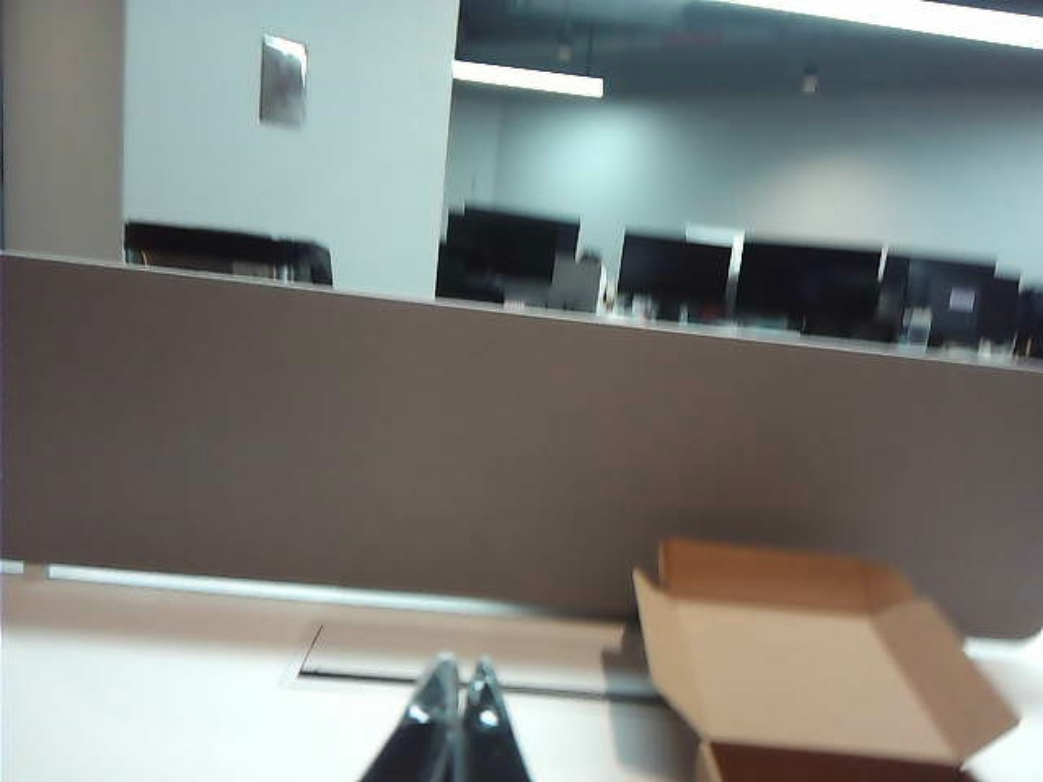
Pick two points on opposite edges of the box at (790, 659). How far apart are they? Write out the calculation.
Actual size ≈ 28.1 cm
Opposite edges: (647, 659), (970, 659)
Size in pixels = 970 − 647 = 323 px
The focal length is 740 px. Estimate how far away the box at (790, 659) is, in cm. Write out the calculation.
Depth = focal length × actual size / size in pixels = 740 × 28.1 / 323 = 64.4 cm
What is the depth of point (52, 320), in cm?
72.6
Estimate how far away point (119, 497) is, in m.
0.777
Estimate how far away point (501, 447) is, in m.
0.769
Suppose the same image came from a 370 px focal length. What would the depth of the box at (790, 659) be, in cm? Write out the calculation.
Depth = focal length × actual size / size in pixels = 370 × 28.1 / 323 = 32.2 cm
